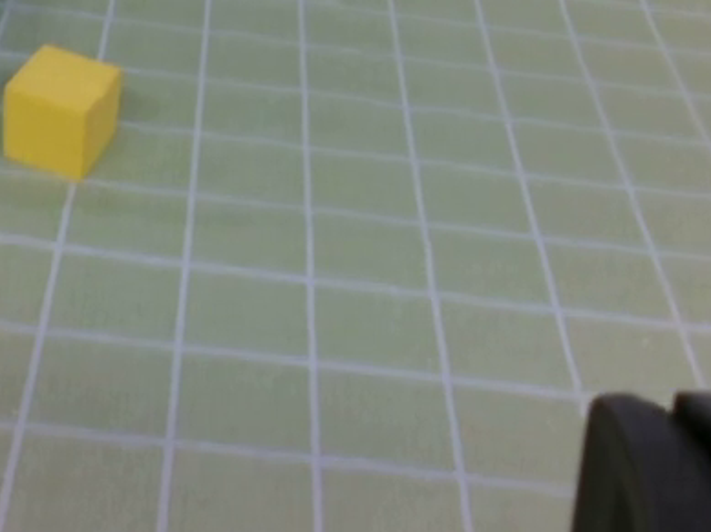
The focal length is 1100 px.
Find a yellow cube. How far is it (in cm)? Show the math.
Position in the image: (59, 108)
Edge pixels: (41, 168), (77, 53)
Apparent size = √((77 − 41)² + (168 − 53)²) = 121 px
Actual size ≈ 4.9 cm
Distance from the camera = focal length × actual size / apparent size = 1100 × 4.9 / 121 = 44.5 cm
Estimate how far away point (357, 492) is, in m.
0.354
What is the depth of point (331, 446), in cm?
36.6
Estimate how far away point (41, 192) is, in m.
0.439
